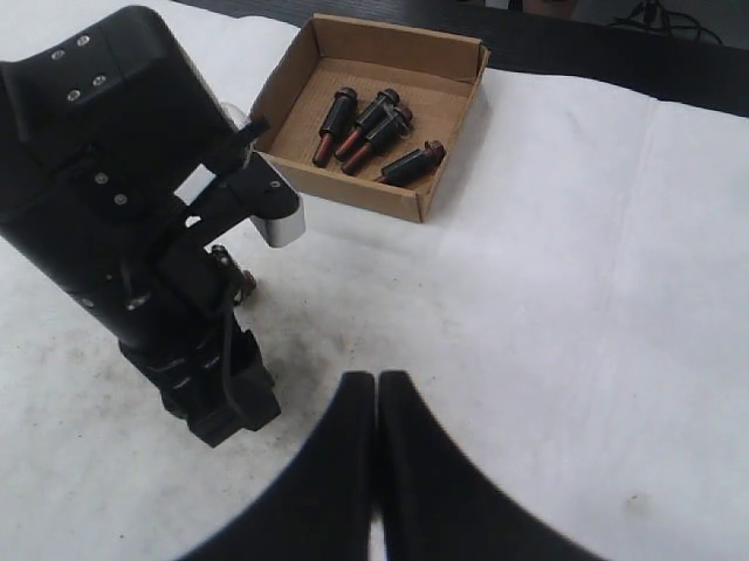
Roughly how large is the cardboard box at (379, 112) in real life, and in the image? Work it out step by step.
True span ≈ 16.0 cm
Edge pixels: (266, 82), (456, 133)
Span in pixels = sqrt((456 - 266)^2 + (133 - 82)^2) = 197 px
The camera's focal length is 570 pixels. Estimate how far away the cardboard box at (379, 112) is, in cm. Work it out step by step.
Distance from the camera = focal length * true span / span in pixels = 570 * 16.0 / 197 = 46.3 cm
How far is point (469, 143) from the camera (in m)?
0.458
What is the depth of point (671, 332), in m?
0.367
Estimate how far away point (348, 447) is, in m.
0.086
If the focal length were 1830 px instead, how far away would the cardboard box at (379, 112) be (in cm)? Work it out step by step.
Distance from the camera = focal length * true span / span in pixels = 1830 * 16.0 / 197 = 148.6 cm
